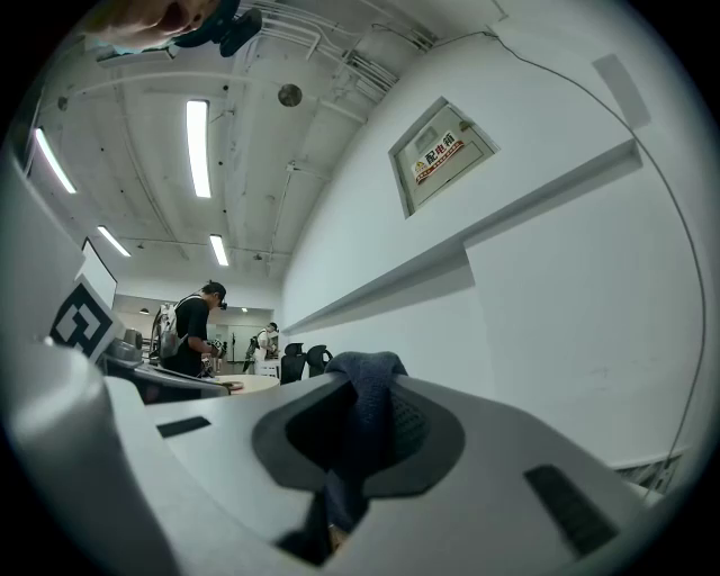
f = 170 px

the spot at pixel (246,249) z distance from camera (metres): 3.15
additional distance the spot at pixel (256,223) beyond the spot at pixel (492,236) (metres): 2.21
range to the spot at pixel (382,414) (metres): 0.07
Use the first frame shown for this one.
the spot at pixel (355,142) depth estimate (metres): 1.35
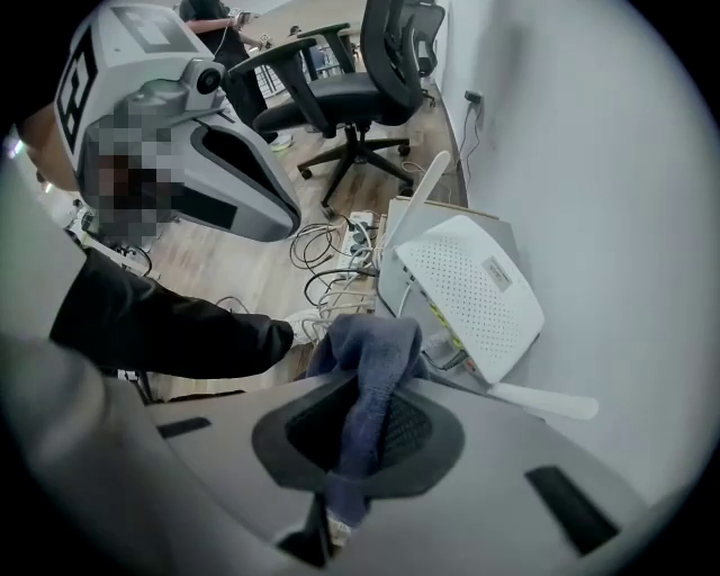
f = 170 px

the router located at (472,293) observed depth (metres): 0.16
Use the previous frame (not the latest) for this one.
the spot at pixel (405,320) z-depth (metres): 0.90
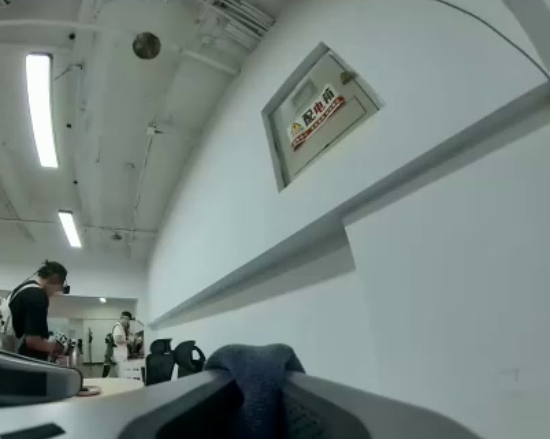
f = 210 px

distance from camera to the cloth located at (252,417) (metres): 0.06
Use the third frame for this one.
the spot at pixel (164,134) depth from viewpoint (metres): 1.80
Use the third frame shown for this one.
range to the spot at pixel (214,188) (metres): 1.42
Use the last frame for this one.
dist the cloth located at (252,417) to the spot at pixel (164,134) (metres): 2.22
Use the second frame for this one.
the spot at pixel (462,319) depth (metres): 0.16
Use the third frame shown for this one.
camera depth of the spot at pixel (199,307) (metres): 1.65
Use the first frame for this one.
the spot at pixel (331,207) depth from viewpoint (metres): 1.64
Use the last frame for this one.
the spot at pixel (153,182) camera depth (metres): 2.40
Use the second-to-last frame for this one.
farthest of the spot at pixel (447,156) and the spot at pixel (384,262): spot at pixel (384,262)
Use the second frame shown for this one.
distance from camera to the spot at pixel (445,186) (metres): 0.72
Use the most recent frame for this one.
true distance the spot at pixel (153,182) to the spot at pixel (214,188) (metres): 1.50
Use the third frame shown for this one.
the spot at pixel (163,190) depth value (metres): 2.57
